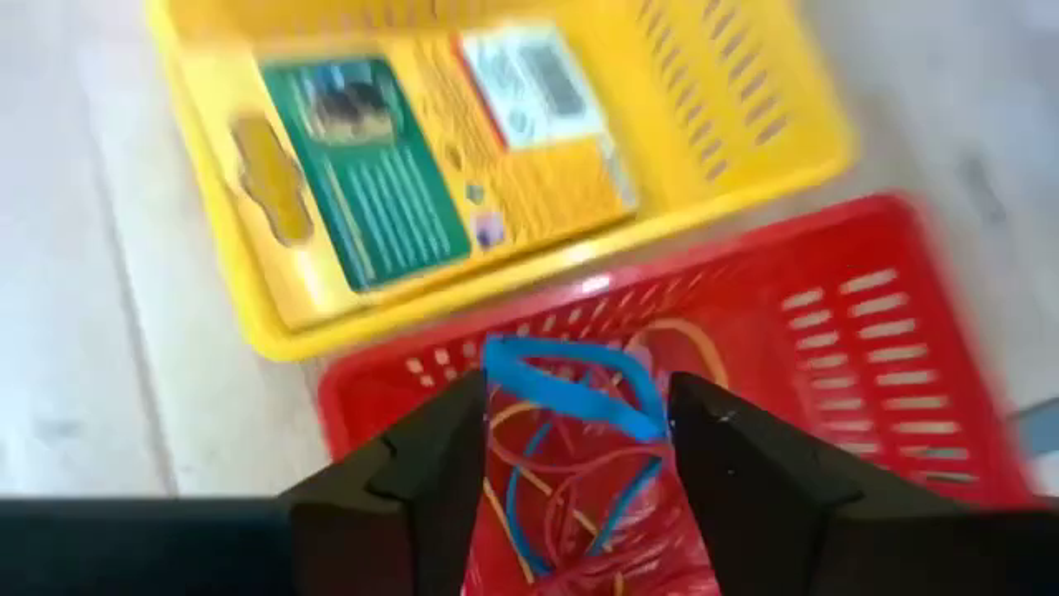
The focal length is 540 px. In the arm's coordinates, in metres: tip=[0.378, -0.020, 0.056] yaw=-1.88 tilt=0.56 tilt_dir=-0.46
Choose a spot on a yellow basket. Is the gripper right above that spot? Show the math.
Yellow basket: pixel (715, 93)
Going straight down, the gripper lands at: (545, 395)
Offset right in the image ≈ 0.051 m
Offset up in the image ≈ 0.094 m
Image right, in the arm's axes = (cos(yaw), sin(yaw)) = (cos(-1.88), sin(-1.88)) = (-0.304, -0.953)
Image up, in the arm's axes = (-sin(yaw), cos(yaw)) = (0.953, -0.304)
Move = offset right × image right + offset up × image up = 0.051 × (-0.304, -0.953) + 0.094 × (0.953, -0.304) = (0.074, -0.077) m
Target = tip + move = (0.378, -0.020) + (0.074, -0.077) = (0.452, -0.097) m
Length of the move = √(0.074² + (-0.077)²) = 0.107 m
Lined up (within 0.02 m)? 0.107 ≥ 0.02, so no
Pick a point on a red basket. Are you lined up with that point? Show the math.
Red basket: pixel (814, 300)
Going straight down, the gripper lands at: (545, 395)
Offset right in the image ≈ 0.083 m
Offset up in the image ≈ 0.030 m
Image right, in the arm's axes = (cos(yaw), sin(yaw)) = (cos(-1.88), sin(-1.88)) = (-0.304, -0.953)
Image up, in the arm's axes = (-sin(yaw), cos(yaw)) = (0.953, -0.304)
Move = offset right × image right + offset up × image up = 0.083 × (-0.304, -0.953) + 0.030 × (0.953, -0.304) = (0.003, -0.088) m
Target = tip + move = (0.378, -0.020) + (0.003, -0.088) = (0.381, -0.108) m
Length of the move = √(0.003² + (-0.088)²) = 0.088 m
Lined up (within 0.02 m)? 0.088 ≥ 0.02, so no
